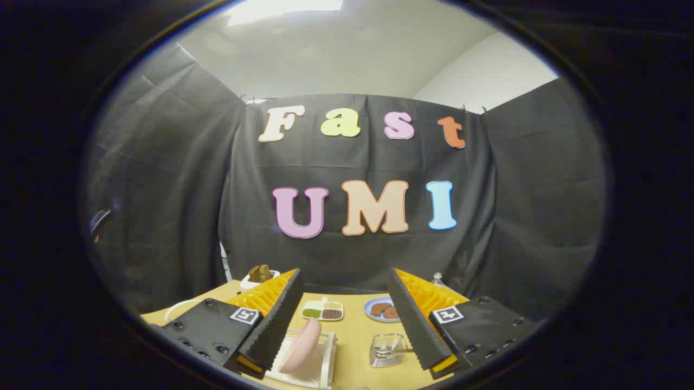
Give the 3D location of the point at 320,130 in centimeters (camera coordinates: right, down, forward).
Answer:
(-19.1, -52.4, 104.2)

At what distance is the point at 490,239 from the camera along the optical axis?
2.826 ft

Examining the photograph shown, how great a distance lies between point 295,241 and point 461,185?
107.4 centimetres

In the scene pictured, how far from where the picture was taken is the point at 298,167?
1005 millimetres

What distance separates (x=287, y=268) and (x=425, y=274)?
31.60 inches

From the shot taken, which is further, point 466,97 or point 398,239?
point 466,97

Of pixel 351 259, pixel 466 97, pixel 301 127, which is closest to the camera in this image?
pixel 351 259

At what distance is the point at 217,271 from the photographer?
0.822 m

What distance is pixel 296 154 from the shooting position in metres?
1.016

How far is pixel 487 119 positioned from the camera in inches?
37.67

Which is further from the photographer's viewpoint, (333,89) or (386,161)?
(333,89)

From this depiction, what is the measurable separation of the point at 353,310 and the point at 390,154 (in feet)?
3.159

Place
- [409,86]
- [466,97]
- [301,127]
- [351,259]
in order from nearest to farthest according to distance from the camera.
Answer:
1. [351,259]
2. [301,127]
3. [466,97]
4. [409,86]

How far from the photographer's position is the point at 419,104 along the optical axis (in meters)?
1.066

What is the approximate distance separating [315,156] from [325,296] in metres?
0.873

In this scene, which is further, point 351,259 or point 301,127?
point 301,127

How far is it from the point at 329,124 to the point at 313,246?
34.45 inches

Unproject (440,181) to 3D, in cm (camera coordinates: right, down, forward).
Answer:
(54.6, -14.1, 96.9)

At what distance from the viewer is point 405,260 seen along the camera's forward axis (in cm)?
90.9

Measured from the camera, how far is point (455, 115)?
1.045m

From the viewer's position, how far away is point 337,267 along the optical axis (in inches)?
36.36

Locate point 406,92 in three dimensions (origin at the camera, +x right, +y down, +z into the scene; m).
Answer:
(0.927, -2.077, 2.280)

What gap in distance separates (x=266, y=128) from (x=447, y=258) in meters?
1.516
